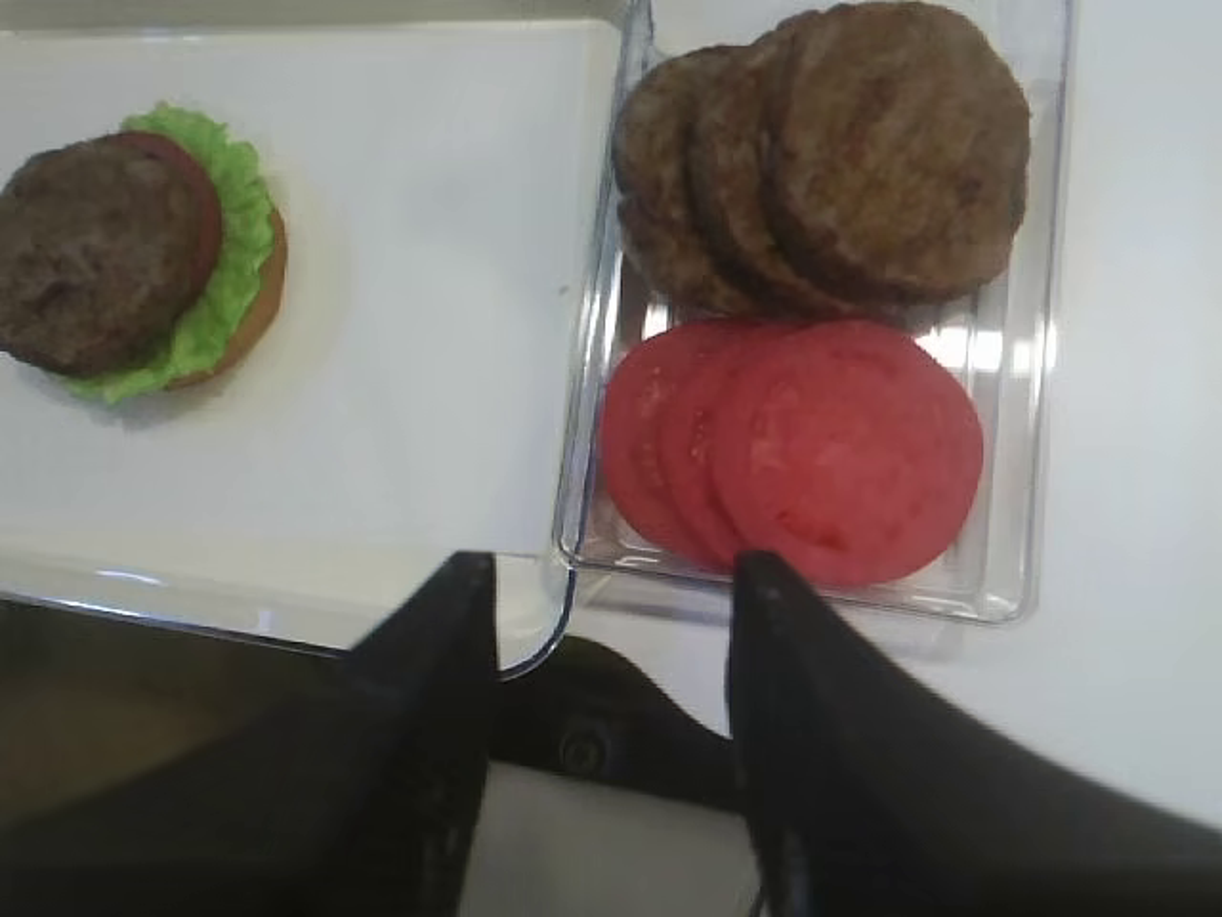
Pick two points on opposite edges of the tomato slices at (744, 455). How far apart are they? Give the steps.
Physical size ≈ 11.6 cm
Opposite edges: (600, 455), (982, 455)
Size in pixels = 982 - 600 = 382 px
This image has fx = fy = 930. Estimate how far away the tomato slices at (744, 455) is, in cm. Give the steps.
Depth = focal length * physical size / size in pixels = 930 * 11.6 / 382 = 28.2 cm
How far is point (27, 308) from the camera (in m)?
0.347
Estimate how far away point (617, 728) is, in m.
0.308
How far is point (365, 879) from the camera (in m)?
0.062
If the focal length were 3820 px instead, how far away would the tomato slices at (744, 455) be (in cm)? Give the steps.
Depth = focal length * physical size / size in pixels = 3820 * 11.6 / 382 = 116.0 cm
